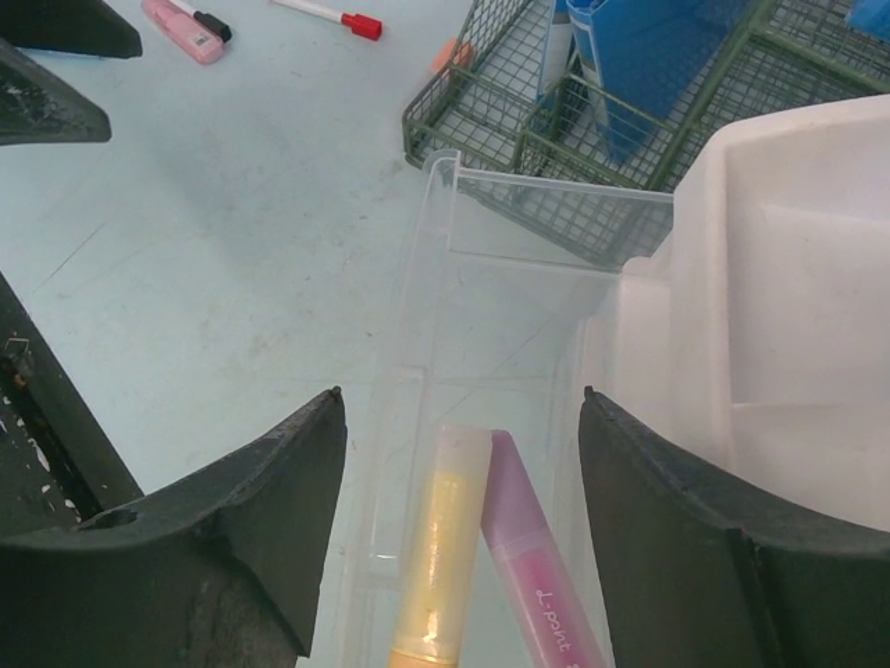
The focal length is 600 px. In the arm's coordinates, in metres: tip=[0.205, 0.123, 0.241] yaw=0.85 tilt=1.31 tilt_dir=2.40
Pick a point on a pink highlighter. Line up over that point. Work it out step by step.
Pink highlighter: pixel (555, 626)
Spot straight below the gripper: (447, 462)
Error right in the image ≈ 0.038 m
Error up in the image ≈ -0.055 m
Image right, in the arm's axes = (cos(yaw), sin(yaw)) = (cos(0.85), sin(0.85)) = (0.660, 0.751)
Image up, in the arm's axes = (-sin(yaw), cos(yaw)) = (-0.751, 0.660)
Move = error right * image right + error up * image up = 0.038 * (0.660, 0.751) + (-0.055) * (-0.751, 0.660) = (0.066, -0.008) m
New position = tip + move = (0.205, 0.123) + (0.066, -0.008) = (0.271, 0.115) m
Length of the move = sqrt(0.066^2 + (-0.008)^2) = 0.066 m
Lined up already (within 0.02 m)? 0.066 >= 0.02, so no
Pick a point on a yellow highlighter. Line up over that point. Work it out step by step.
Yellow highlighter: pixel (444, 542)
Spot straight below the gripper: (447, 462)
Error right in the image ≈ -0.001 m
Error up in the image ≈ -0.028 m
Image right, in the arm's axes = (cos(yaw), sin(yaw)) = (cos(0.85), sin(0.85)) = (0.660, 0.751)
Image up, in the arm's axes = (-sin(yaw), cos(yaw)) = (-0.751, 0.660)
Move = error right * image right + error up * image up = -0.001 * (0.660, 0.751) + (-0.028) * (-0.751, 0.660) = (0.020, -0.019) m
New position = tip + move = (0.205, 0.123) + (0.020, -0.019) = (0.225, 0.104) m
Length of the move = sqrt(0.020^2 + (-0.019)^2) = 0.028 m
Lined up already (within 0.02 m)? 0.028 >= 0.02, so no
